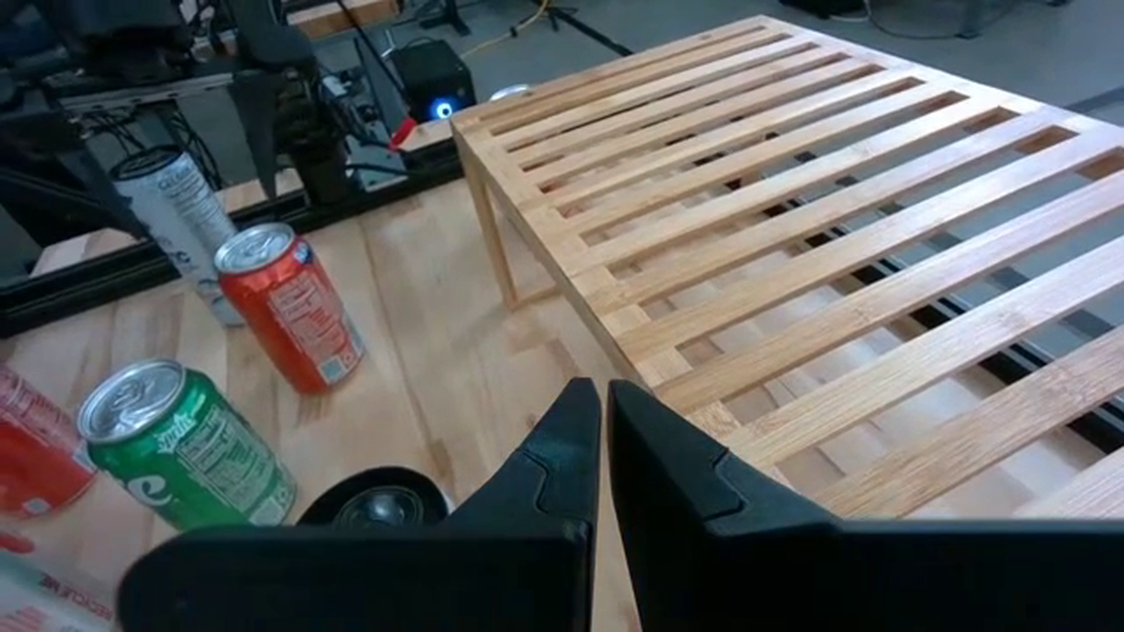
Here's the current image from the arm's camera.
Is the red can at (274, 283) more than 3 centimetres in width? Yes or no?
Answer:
Yes
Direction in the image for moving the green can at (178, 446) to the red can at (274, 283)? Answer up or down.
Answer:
up
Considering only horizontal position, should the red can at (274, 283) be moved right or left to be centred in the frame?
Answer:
right
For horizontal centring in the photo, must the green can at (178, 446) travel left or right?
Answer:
right
